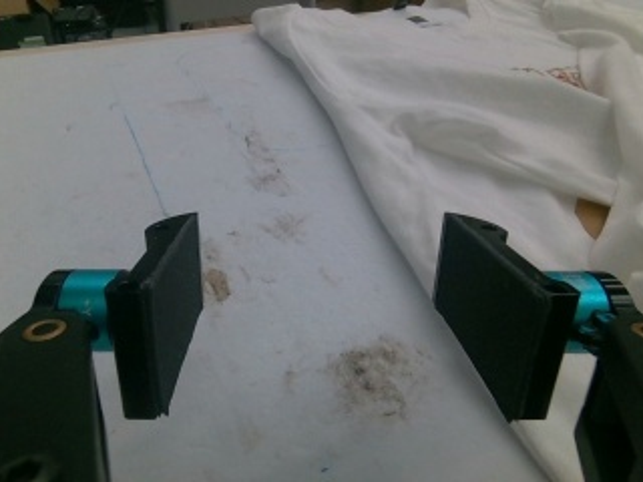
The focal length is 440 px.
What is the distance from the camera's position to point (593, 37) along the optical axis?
38.5cm

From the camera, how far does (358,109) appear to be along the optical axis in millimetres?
242

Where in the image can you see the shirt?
[461,111]

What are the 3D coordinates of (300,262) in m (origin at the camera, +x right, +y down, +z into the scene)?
(-0.009, 0.008, 0.174)

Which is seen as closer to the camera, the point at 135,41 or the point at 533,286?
the point at 533,286

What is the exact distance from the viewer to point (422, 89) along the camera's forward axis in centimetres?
27.6

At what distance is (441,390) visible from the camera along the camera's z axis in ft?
0.454

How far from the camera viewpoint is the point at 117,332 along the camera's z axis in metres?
0.070

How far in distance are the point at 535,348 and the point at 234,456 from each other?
0.083m

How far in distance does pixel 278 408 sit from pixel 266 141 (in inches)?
6.13

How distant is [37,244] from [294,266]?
0.348 ft

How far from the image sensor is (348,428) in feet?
0.414

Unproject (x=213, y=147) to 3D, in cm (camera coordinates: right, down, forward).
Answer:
(-5.9, -5.1, 23.3)

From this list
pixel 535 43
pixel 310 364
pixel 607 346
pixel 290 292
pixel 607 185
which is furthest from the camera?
pixel 535 43

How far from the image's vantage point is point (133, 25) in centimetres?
199.7

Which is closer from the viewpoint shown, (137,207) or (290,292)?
(290,292)

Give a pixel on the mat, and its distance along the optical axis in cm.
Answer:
(59, 151), 21.9 cm

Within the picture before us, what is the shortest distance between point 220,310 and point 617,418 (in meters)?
0.116

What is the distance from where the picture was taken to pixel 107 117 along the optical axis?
0.250 m
